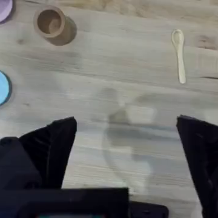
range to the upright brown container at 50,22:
43.9 cm.
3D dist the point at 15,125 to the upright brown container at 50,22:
22.0 cm.
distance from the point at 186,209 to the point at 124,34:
38.8 cm.
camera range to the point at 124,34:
45.4 cm.
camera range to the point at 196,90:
44.8 cm.
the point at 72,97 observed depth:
46.4 cm.
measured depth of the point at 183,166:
45.6 cm.
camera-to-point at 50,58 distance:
46.4 cm.
